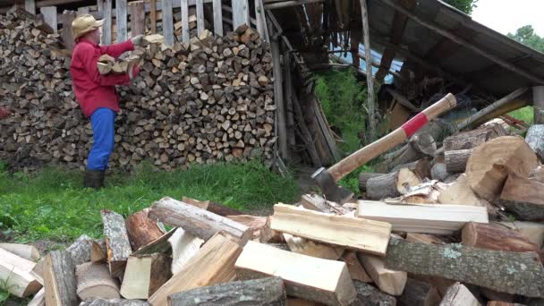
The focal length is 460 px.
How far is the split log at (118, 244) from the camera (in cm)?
256.8
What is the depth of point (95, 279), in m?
2.346
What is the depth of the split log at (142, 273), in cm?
232.4
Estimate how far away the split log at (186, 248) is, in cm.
248.2
